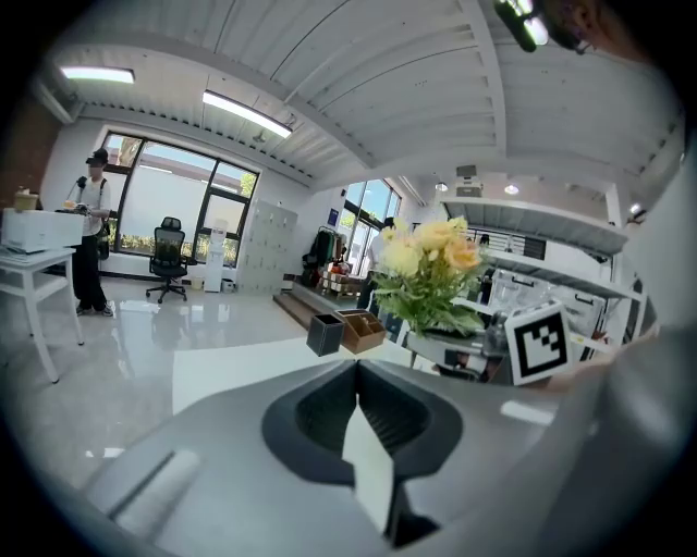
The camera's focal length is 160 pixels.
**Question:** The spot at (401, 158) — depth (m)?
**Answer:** roughly 2.111 m

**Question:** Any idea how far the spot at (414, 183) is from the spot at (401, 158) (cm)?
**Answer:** roughly 490.9 cm

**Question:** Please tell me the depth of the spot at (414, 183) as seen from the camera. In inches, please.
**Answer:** roughly 239.5 in

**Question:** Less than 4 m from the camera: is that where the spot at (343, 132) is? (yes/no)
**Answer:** yes

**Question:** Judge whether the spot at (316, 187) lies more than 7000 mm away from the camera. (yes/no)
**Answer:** no

